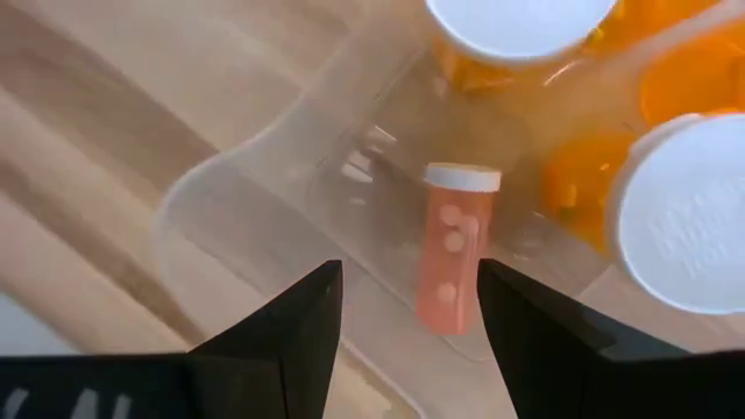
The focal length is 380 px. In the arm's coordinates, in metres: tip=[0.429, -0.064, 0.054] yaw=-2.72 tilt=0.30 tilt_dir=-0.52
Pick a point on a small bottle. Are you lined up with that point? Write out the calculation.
Small bottle: at (463, 185)
Where the gripper would land: (426, 243)
Offset right in the image: about 0.013 m
Offset up in the image: about 0.024 m
Image right, in the arm's axes = (cos(yaw), sin(yaw)) = (cos(-2.72), sin(-2.72)) = (-0.912, -0.409)
Image up, in the arm's axes = (-sin(yaw), cos(yaw)) = (0.409, -0.912)
Move = offset right * image right + offset up * image up = 0.013 * (-0.912, -0.409) + 0.024 * (0.409, -0.912) = (-0.002, -0.027) m
New position = tip + move = (0.429, -0.064) + (-0.002, -0.027) = (0.427, -0.091) m
Length of the move = sqrt((-0.002)^2 + (-0.027)^2) = 0.027 m
Lined up (within 0.02 m)? 0.027 >= 0.02, so no
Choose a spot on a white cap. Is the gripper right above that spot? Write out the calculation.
White cap: at (676, 199)
Where the gripper would land: (426, 243)
Offset right in the image: about 0.059 m
Offset up in the image: about 0.023 m
Image right, in the arm's axes = (cos(yaw), sin(yaw)) = (cos(-2.72), sin(-2.72)) = (-0.912, -0.409)
Image up, in the arm's axes = (-sin(yaw), cos(yaw)) = (0.409, -0.912)
Move = offset right * image right + offset up * image up = 0.059 * (-0.912, -0.409) + 0.023 * (0.409, -0.912) = (-0.044, -0.045) m
New position = tip + move = (0.429, -0.064) + (-0.044, -0.045) = (0.385, -0.109) m
Length of the move = sqrt((-0.044)^2 + (-0.045)^2) = 0.063 m
Lined up (within 0.02 m)? 0.063 >= 0.02, so no
